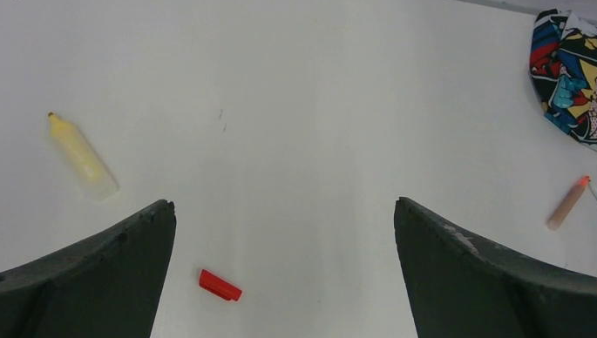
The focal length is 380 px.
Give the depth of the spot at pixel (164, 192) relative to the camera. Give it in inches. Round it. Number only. 14
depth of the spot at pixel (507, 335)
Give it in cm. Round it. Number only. 7
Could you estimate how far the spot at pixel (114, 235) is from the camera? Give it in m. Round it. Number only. 0.10
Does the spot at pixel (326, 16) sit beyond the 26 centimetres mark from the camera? Yes.
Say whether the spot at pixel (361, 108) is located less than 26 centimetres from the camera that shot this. No.
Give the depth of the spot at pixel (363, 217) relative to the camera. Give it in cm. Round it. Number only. 41
